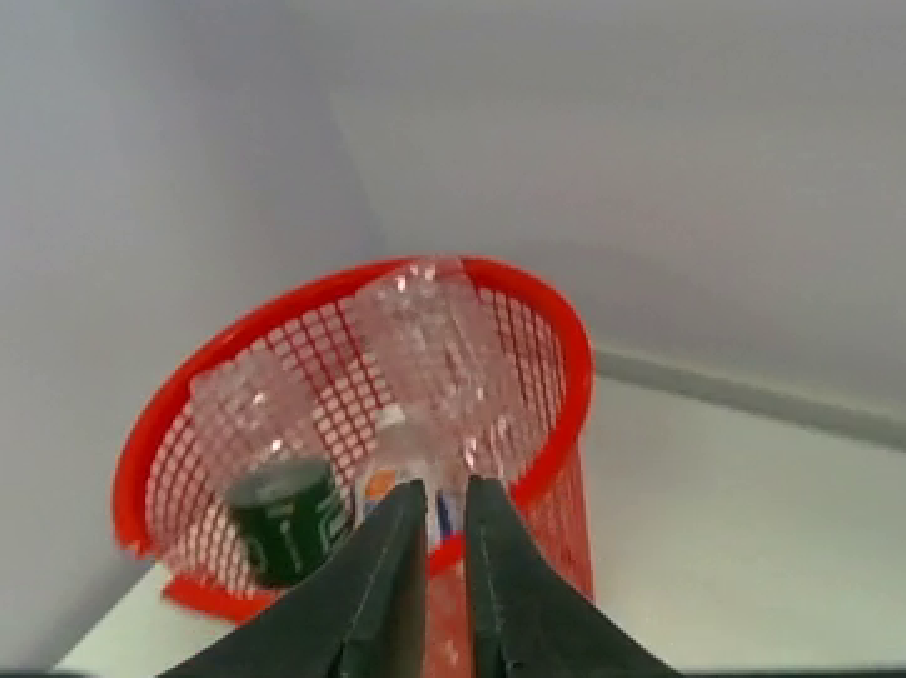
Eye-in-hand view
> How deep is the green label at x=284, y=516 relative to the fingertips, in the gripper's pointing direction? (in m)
Roughly 0.201 meters.
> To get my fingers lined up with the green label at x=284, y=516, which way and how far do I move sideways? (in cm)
Left by 9.8 centimeters.
